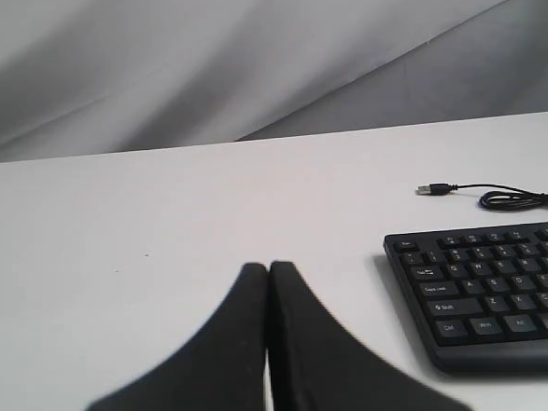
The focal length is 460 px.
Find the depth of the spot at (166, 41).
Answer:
In this image, the depth of the spot at (166, 41) is roughly 27.6 inches.
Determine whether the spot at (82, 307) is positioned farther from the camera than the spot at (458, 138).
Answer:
No.
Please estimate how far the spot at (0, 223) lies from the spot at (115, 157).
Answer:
Measured point to point, the spot at (0, 223) and the spot at (115, 157) are 6.7 inches apart.
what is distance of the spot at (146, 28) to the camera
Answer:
Looking through the camera, the spot at (146, 28) is about 26.7 inches away.
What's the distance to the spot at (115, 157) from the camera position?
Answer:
The estimated depth of the spot at (115, 157) from the camera is 23.7 inches.
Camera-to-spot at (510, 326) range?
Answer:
Seen from the camera, the spot at (510, 326) lies at a depth of 13.4 inches.
